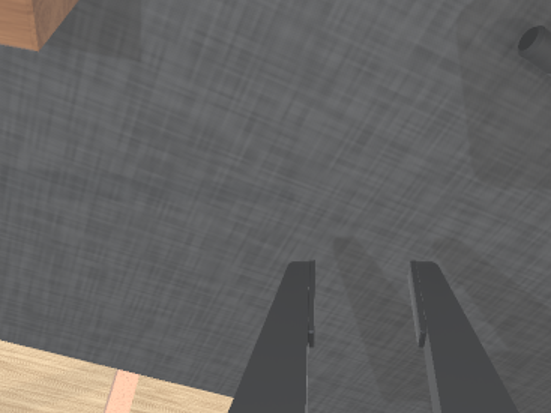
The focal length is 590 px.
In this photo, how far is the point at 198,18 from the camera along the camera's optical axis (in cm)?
13.2

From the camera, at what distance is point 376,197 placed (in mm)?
163

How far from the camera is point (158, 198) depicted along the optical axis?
169mm

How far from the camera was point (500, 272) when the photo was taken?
17.9 cm

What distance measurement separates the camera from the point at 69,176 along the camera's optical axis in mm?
165

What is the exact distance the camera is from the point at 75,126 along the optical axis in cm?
15.4

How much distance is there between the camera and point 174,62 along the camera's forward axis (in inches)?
5.49

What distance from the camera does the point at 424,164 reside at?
0.504ft

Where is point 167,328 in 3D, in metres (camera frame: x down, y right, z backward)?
(0.043, -0.038, -0.209)

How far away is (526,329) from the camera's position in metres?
0.20
